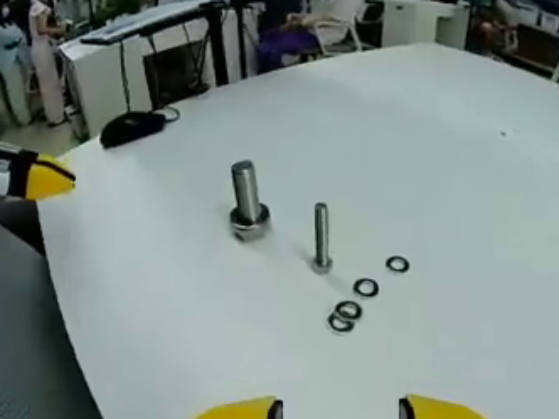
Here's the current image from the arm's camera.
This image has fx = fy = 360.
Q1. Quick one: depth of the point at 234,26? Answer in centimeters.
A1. 199.4

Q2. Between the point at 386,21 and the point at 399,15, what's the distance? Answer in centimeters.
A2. 16.0

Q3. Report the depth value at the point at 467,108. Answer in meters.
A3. 0.540

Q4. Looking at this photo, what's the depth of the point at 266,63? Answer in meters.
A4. 2.136

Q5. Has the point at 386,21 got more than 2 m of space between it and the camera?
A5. Yes.

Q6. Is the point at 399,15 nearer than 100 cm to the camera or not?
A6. No.

